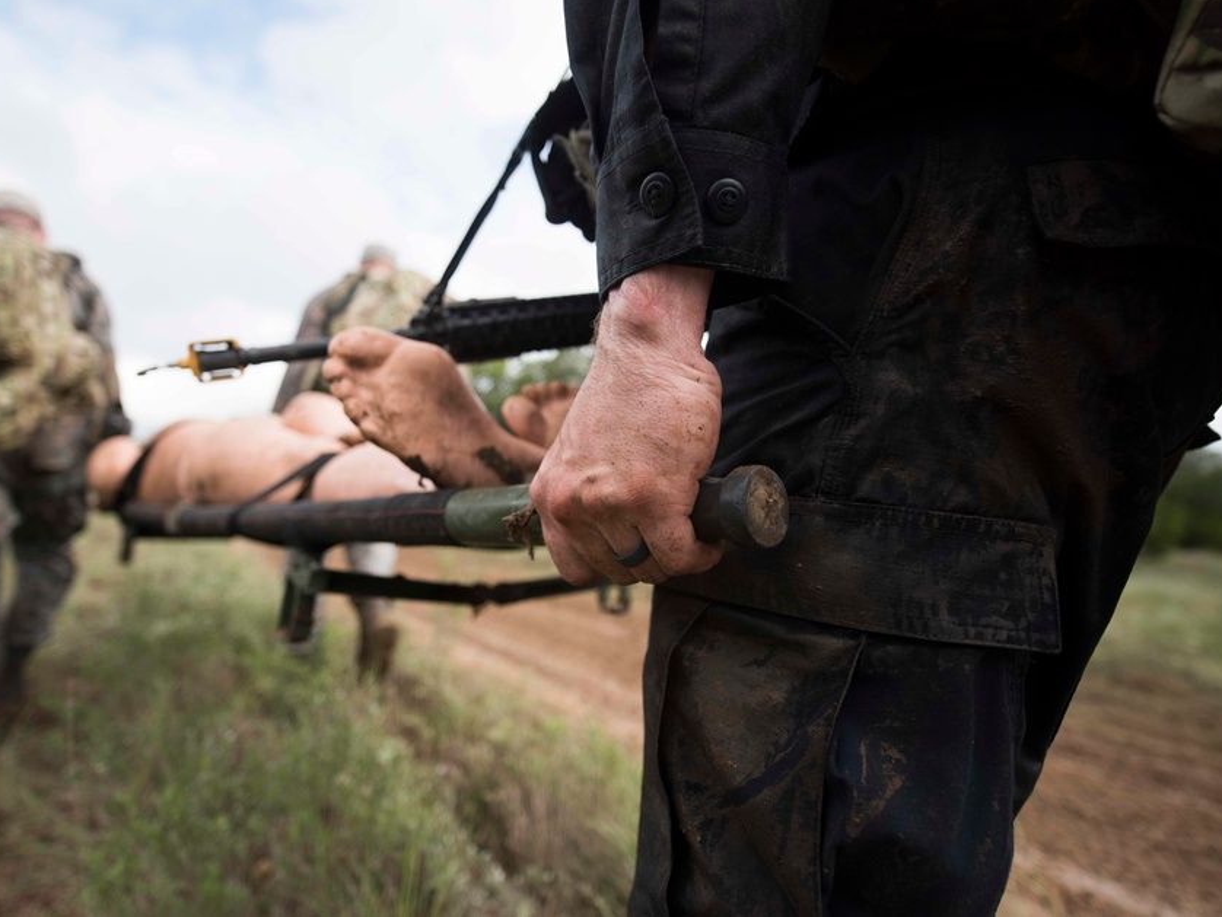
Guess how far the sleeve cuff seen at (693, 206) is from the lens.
In camera coordinates, the sleeve cuff seen at (693, 206) has a depth of 26.0 in.
